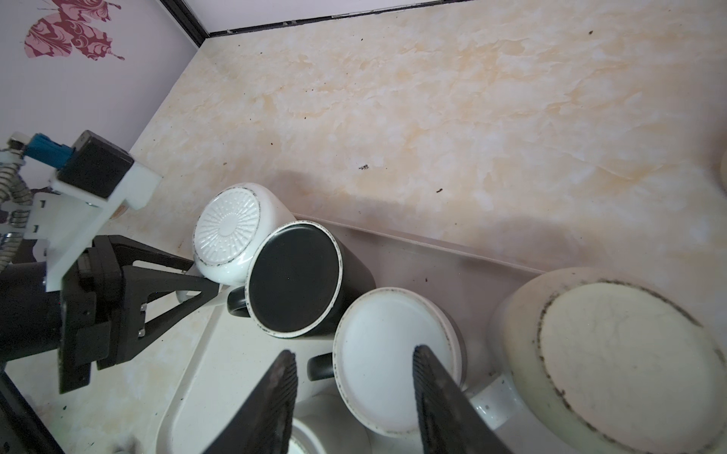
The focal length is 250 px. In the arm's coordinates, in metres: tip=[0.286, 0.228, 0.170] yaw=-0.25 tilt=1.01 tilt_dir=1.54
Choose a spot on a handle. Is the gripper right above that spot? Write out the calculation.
Handle: at (319, 363)
Where the gripper would land: (382, 361)
Error right in the image ≈ -0.058 m
Error up in the image ≈ 0.001 m
Image right, in the arm's axes = (cos(yaw), sin(yaw)) = (cos(-0.25), sin(-0.25)) = (0.969, -0.247)
Image up, in the arm's axes = (-sin(yaw), cos(yaw)) = (0.247, 0.969)
Move = error right * image right + error up * image up = -0.058 * (0.969, -0.247) + 0.001 * (0.247, 0.969) = (-0.056, 0.015) m
Goal = tip + move = (0.286, 0.228) + (-0.056, 0.015) = (0.230, 0.243) m
Distance to move = sqrt((-0.056)^2 + 0.015^2) = 0.058 m
Lined up (within 0.02 m)? 0.058 >= 0.02, so no
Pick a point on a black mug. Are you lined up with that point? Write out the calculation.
Black mug: at (306, 276)
Where the gripper would land: (382, 361)
Error right in the image ≈ -0.053 m
Error up in the image ≈ 0.051 m
Image right, in the arm's axes = (cos(yaw), sin(yaw)) = (cos(-0.25), sin(-0.25)) = (0.969, -0.247)
Image up, in the arm's axes = (-sin(yaw), cos(yaw)) = (0.247, 0.969)
Move = error right * image right + error up * image up = -0.053 * (0.969, -0.247) + 0.051 * (0.247, 0.969) = (-0.039, 0.063) m
Goal = tip + move = (0.286, 0.228) + (-0.039, 0.063) = (0.247, 0.291) m
Distance to move = sqrt((-0.039)^2 + 0.063^2) = 0.074 m
Lined up (within 0.02 m)? 0.074 >= 0.02, so no
